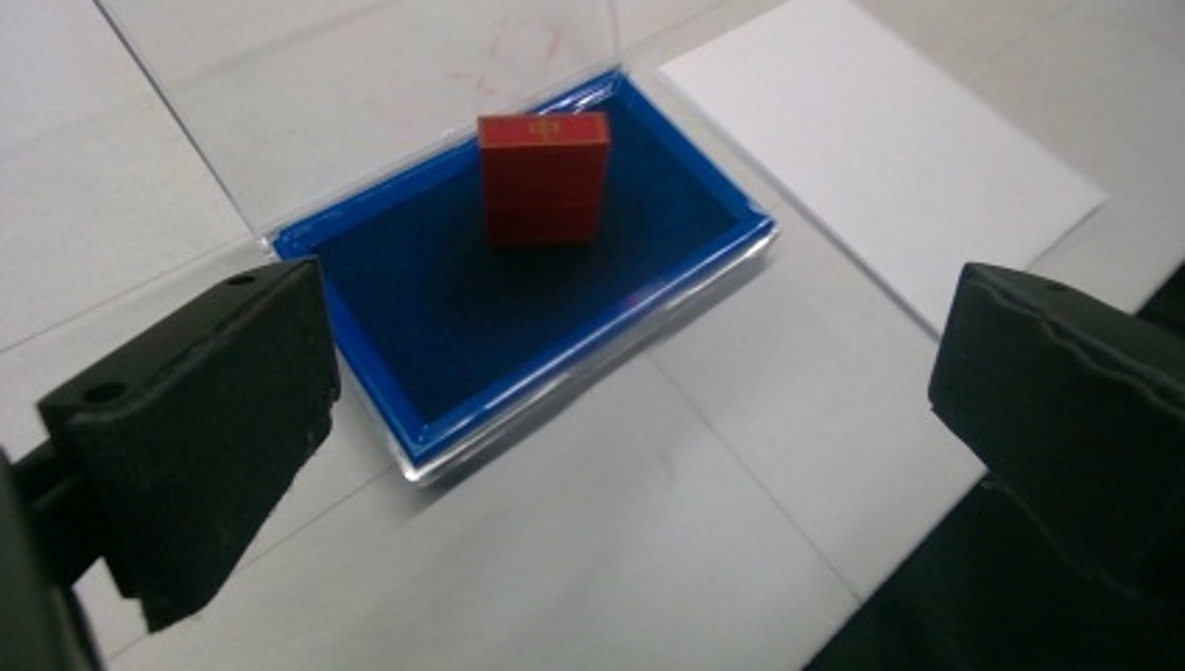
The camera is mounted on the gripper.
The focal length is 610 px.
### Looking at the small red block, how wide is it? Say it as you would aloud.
three centimetres

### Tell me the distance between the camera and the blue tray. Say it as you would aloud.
seventeen centimetres

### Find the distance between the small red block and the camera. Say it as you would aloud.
sixteen centimetres

